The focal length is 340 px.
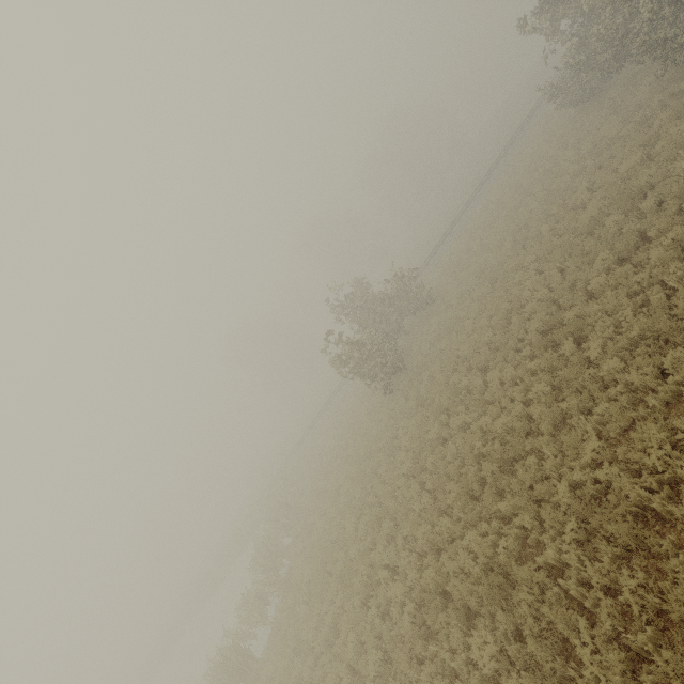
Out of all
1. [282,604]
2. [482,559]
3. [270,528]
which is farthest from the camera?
[270,528]

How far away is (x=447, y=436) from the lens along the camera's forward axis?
1355cm

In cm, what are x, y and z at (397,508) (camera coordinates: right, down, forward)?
(221, 667, 1373)

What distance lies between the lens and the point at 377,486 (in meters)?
15.6

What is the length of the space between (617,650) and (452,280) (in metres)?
22.3

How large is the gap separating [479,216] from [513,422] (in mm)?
22421

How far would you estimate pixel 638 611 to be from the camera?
5680 mm

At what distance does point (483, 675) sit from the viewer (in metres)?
7.17

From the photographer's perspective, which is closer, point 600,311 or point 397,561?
point 600,311

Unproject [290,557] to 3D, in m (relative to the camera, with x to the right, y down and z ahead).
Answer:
(-3.13, 13.00, 20.64)

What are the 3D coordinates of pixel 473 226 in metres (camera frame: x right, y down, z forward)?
(11.19, -9.83, 28.98)

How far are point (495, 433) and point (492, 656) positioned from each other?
17.9 feet

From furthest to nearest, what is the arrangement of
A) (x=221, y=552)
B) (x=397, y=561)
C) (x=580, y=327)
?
(x=221, y=552)
(x=397, y=561)
(x=580, y=327)

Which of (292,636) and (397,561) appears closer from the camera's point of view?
(397,561)

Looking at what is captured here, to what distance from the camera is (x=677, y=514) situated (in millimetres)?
5633

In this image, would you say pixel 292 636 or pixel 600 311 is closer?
pixel 600 311

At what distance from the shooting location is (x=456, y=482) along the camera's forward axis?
458 inches

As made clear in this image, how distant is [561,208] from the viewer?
15.6 meters
